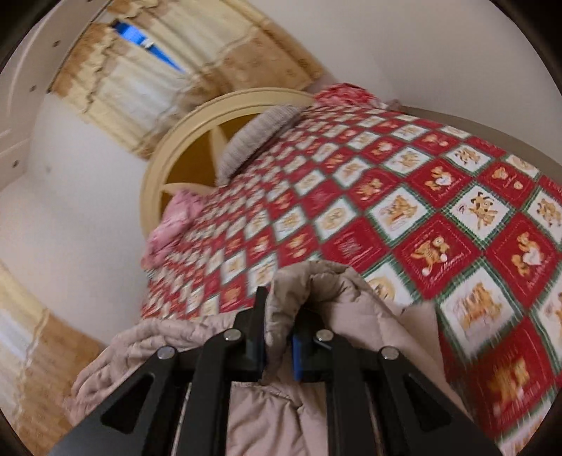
Could you tell me how far apart the spot at (312,98) and the spot at (329,250) really are (cm)?
The distance is about 129.1 centimeters.

distance from the spot at (229,57) to the spot at (266,102) (cm)?
Roughly 43.2 centimeters in a straight line.

Which is closer: the spot at (312,98), the spot at (329,250)?
Closer: the spot at (329,250)

Tell me the distance between the spot at (129,182) and the spot at (171,86). (in cm)
approx 83.6 centimeters

In this picture, how far from the camera is the spot at (317,349) (cm)?
I'd say 7.1 centimeters.

